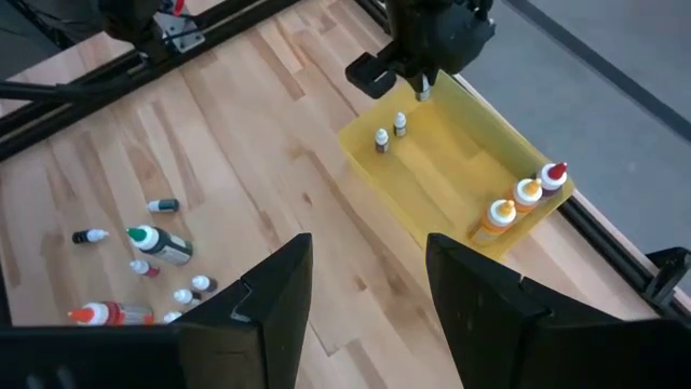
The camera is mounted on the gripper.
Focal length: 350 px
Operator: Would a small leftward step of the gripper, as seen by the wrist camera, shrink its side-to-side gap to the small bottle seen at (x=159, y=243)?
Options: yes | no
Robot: yes
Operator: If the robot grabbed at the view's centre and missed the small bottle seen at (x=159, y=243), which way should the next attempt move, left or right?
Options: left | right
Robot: left
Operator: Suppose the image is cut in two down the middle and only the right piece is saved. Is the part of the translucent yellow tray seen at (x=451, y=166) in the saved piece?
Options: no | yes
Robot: yes
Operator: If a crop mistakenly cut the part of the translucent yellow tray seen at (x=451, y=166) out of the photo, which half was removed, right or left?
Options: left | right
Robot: right
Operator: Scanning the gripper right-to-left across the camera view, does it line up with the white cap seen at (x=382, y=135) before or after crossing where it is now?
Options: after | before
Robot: before
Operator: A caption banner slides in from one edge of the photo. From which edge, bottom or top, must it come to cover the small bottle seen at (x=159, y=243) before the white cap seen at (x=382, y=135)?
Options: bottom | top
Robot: bottom
